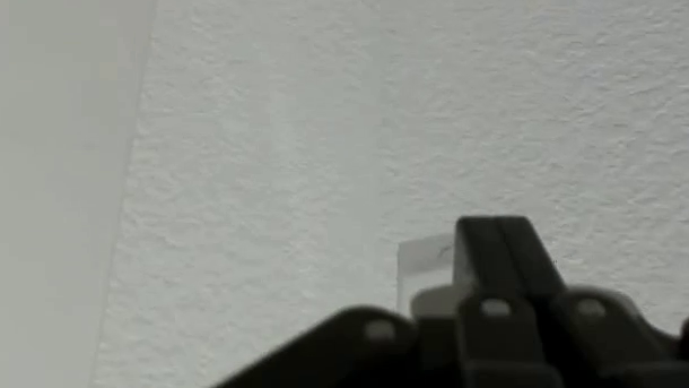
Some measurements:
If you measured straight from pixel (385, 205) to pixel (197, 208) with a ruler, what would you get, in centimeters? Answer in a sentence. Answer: From pixel (385, 205) to pixel (197, 208) it is 10.7 centimeters.
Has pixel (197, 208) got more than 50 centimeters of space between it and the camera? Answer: Nope.
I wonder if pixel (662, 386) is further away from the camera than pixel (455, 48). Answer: Nope.
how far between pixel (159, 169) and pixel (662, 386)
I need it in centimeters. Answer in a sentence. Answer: The distance separating pixel (159, 169) and pixel (662, 386) is roughly 24.2 centimeters.
